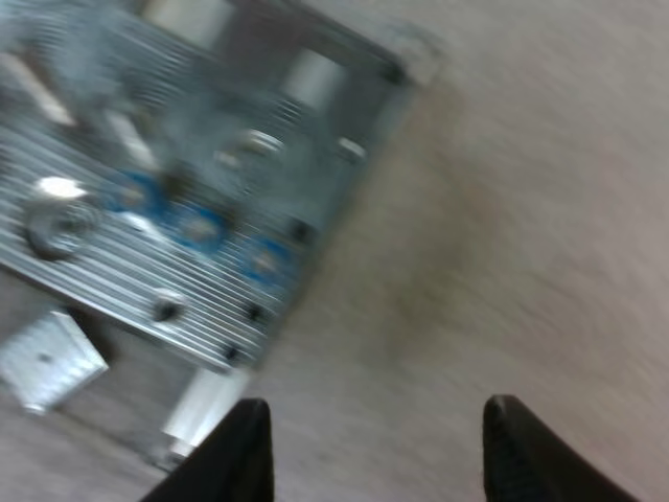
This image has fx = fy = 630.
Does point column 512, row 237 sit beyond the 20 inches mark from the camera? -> No.
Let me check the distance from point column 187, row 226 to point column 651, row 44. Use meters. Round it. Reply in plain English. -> The segment joining point column 187, row 226 and point column 651, row 44 has a length of 0.31 meters.
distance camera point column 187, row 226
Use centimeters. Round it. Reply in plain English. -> Point column 187, row 226 appears at a camera distance of 31 centimeters.
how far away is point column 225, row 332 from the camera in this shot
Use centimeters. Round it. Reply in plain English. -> From the lens, point column 225, row 332 is about 30 centimeters away.
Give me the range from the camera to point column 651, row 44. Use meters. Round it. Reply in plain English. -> The distance from the camera to point column 651, row 44 is 0.41 meters.
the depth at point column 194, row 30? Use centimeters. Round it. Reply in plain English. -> The distance from the camera to point column 194, row 30 is 33 centimeters.
